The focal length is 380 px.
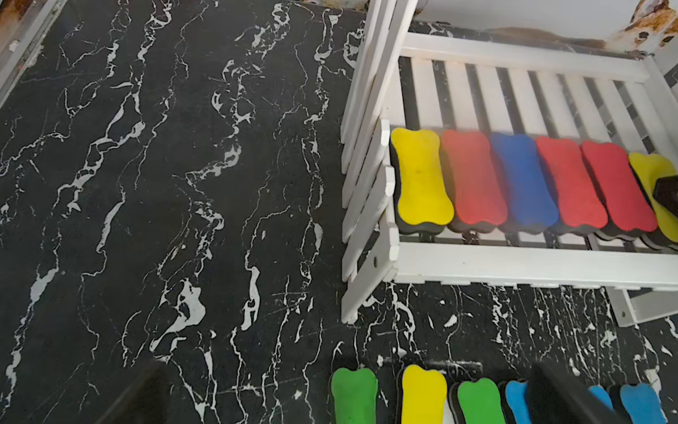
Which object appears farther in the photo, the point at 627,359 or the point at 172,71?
the point at 172,71

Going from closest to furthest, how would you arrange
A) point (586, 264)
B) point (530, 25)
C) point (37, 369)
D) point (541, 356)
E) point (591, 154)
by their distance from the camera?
1. point (586, 264)
2. point (591, 154)
3. point (37, 369)
4. point (541, 356)
5. point (530, 25)

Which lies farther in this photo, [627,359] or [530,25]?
[530,25]

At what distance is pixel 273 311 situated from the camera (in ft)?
1.173

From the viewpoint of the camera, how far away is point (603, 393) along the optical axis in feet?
1.153

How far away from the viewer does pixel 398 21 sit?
0.693ft

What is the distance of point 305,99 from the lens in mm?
461

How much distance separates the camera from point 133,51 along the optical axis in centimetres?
45.8

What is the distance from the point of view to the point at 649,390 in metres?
0.352

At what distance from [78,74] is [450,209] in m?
0.443

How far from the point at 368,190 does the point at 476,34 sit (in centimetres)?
40.1

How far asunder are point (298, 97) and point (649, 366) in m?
0.455

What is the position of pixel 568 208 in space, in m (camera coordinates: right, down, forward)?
(0.156, -0.004, 0.256)

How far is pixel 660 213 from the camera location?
10.49 inches

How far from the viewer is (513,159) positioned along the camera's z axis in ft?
0.874

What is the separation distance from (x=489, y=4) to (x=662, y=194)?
0.406m

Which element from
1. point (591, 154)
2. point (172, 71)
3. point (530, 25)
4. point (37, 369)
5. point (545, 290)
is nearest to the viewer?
point (591, 154)

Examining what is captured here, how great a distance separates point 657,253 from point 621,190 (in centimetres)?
5.0

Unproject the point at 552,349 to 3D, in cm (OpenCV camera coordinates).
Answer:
(20.6, 12.1, 37.7)

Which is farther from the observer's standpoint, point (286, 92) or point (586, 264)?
point (286, 92)

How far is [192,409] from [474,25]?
0.602 m

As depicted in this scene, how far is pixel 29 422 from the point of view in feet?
1.000

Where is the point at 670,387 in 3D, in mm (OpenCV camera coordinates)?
(319, 155, 377)
